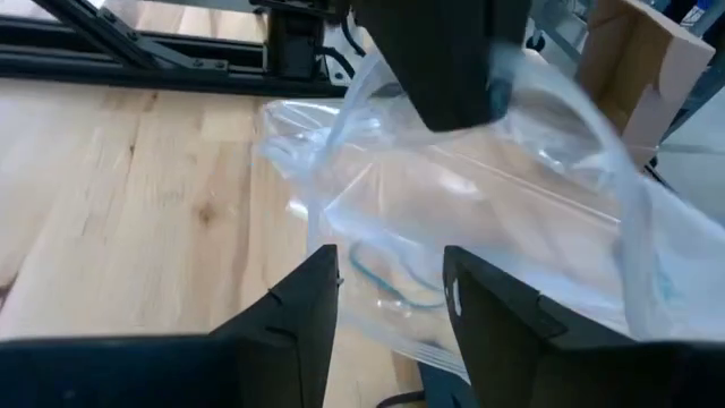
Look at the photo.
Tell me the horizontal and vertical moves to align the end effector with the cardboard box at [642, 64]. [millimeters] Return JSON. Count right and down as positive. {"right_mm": 238, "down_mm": -57}
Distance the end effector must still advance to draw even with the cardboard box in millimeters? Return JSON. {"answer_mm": 251}
